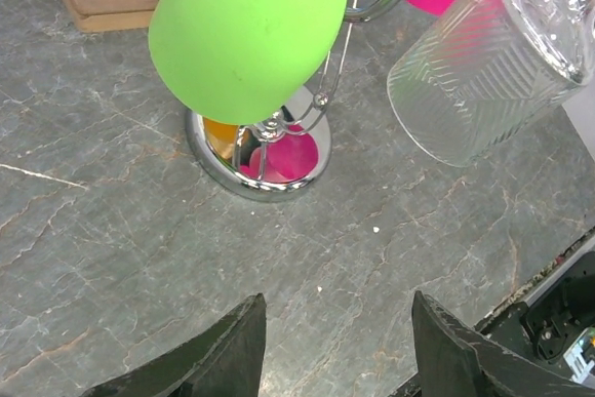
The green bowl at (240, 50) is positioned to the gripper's left.
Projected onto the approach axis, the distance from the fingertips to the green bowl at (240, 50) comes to 0.11 metres.
